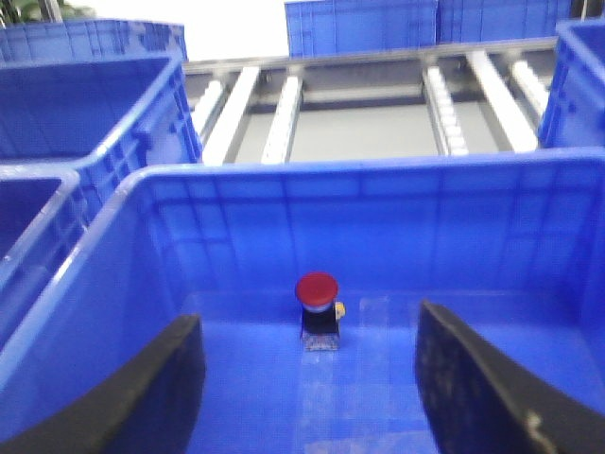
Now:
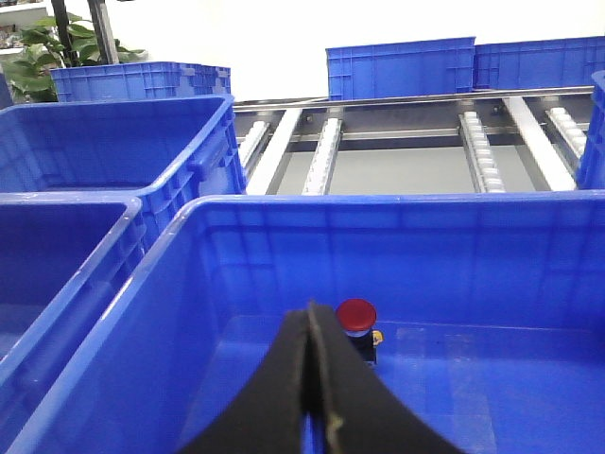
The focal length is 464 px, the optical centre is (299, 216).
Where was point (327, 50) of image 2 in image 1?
[286, 5]
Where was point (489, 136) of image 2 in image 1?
[452, 94]
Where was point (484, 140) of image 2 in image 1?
[447, 98]
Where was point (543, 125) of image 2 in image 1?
[505, 81]
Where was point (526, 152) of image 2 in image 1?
[489, 110]
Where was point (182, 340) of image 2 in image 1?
[132, 324]
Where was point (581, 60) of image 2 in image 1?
[543, 12]
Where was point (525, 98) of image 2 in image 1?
[488, 54]
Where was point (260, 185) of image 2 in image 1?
[216, 152]
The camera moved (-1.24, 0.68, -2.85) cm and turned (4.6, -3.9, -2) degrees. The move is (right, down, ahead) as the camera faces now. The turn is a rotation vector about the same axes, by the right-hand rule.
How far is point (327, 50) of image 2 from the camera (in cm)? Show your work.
Same point in image 1: (286, 5)
Lens distortion: small
With the camera's turn undone = (286, 5) rotated by (-4.6, 3.9, 2) degrees = (324, 49)
Parallax in x = 324 − 327 = -3 px, too small to triangulate
Depth by eye ≈ 140.4 cm
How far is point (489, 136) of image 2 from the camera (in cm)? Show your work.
Same point in image 1: (452, 94)
Lens distortion: small
With the camera's turn undone = (452, 94) rotated by (-4.6, 3.9, 2) degrees = (488, 136)
Parallax in x = 488 − 489 = -1 px, too small to triangulate
Depth by eye ≈ 101.3 cm
